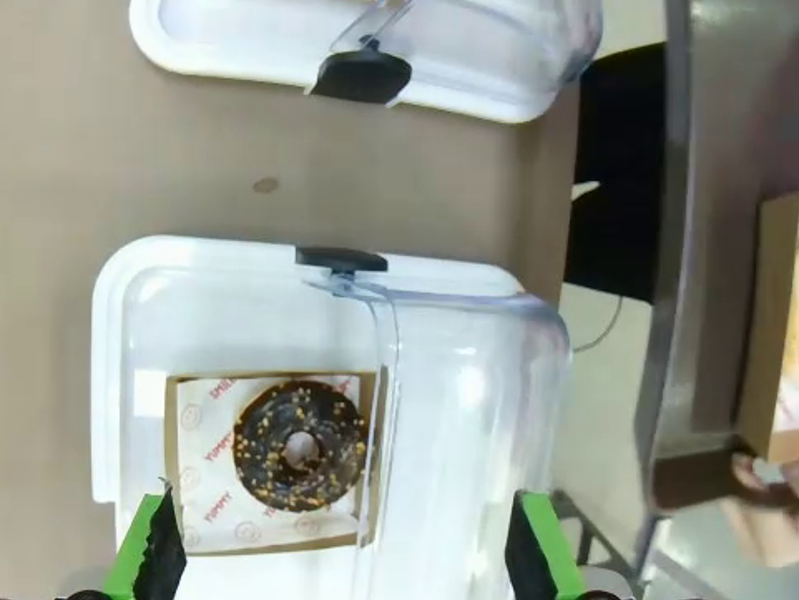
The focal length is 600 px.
**Is the donut @ x=299, y=447's width under 4 centimetres? Write 1 for yes and 0 for no.**
0

